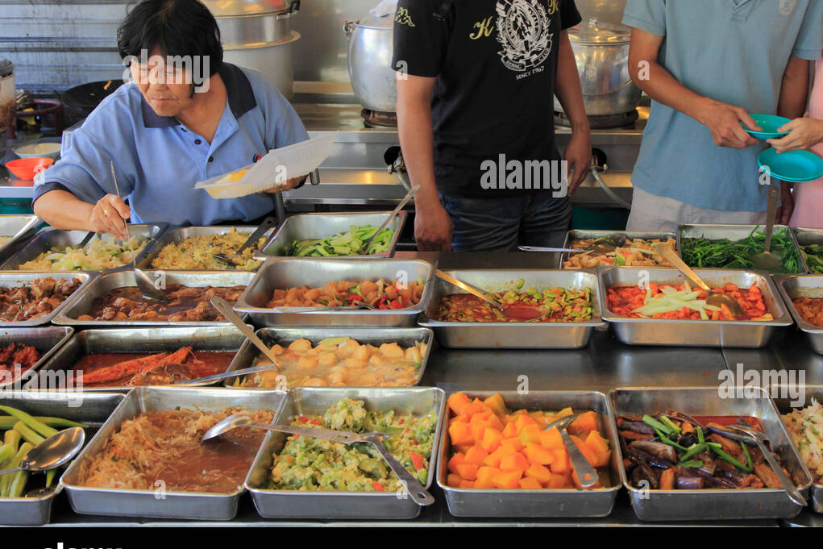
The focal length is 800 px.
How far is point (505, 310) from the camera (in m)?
2.057
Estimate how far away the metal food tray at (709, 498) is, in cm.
149.3
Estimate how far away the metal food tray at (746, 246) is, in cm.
252.3
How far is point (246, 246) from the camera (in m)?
2.518
